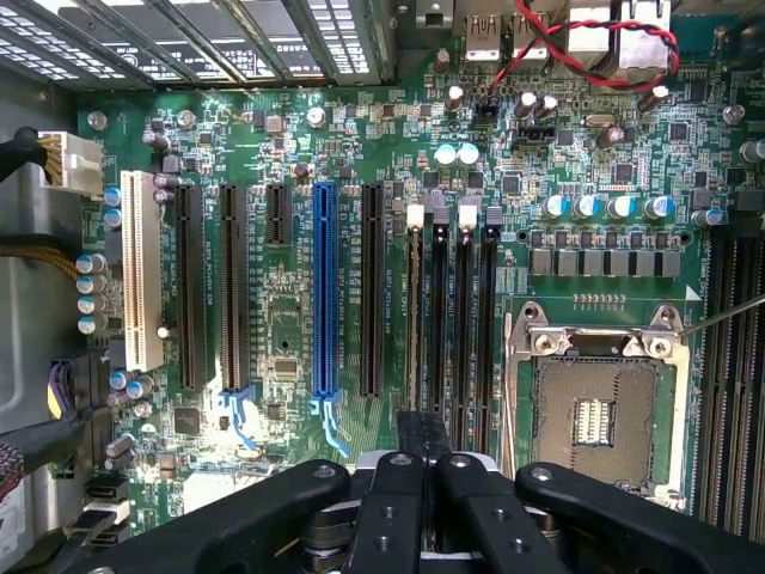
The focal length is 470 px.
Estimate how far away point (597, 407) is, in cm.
19.9
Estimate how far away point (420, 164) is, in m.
0.20
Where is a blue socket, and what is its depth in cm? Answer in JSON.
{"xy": [320, 294], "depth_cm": 19.9}
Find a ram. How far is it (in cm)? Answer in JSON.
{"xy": [415, 340], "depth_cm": 20.1}
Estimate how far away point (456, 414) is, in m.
0.20
